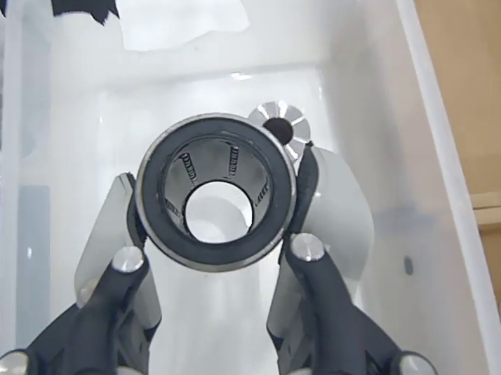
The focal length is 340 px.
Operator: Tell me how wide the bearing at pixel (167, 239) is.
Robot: 5 centimeters
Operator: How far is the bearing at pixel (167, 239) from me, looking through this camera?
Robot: 10 centimeters
